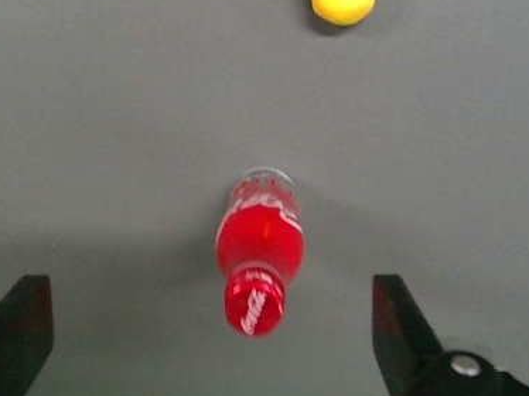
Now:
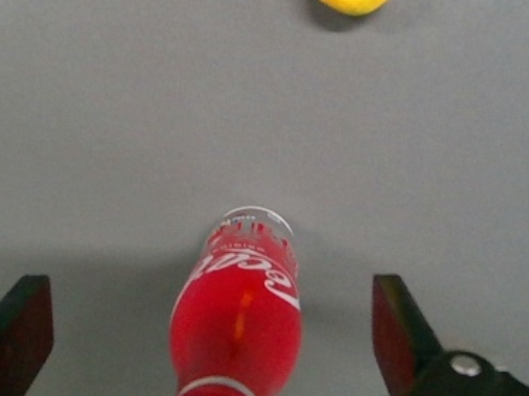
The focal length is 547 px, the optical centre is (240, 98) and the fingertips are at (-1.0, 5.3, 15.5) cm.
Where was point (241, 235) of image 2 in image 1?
[260, 187]
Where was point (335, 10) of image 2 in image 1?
[328, 21]
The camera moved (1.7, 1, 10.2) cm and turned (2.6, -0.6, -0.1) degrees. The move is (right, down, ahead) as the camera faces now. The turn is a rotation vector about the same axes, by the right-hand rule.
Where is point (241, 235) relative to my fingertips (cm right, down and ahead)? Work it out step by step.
In image 1: (260, 187)
Lens distortion: small
With the camera's turn undone = (260, 187) rotated by (-2.6, 0.6, 0.1) degrees = (266, 213)
Parallax in x = 266 - 241 = 25 px
Pixels from centre = 266 - 240 = 26 px
Depth = (focal length * move right - pixels from centre * move ahead) / parallax = (547 * 1.7 - 26 * 10.2) / 25 = (929.9 - 265.2) / 25 = 664.7 / 25 = 26.6 cm
Right of the camera = (x - centre x) * depth / focal length = (241 - 240) * 26.6 / 547 = 0.0 cm
Down from the camera = (y - centre y) * depth / focal length = (235 - 98) * 26.6 / 547 = 6.7 cm
From the fingertips = (right, down, depth) - fingertips = (0.0, 6.7, 26.6) - (-1.0, 5.3, 15.5) = (1.0, 1.4, 11.1) cm
Between the fingers? no
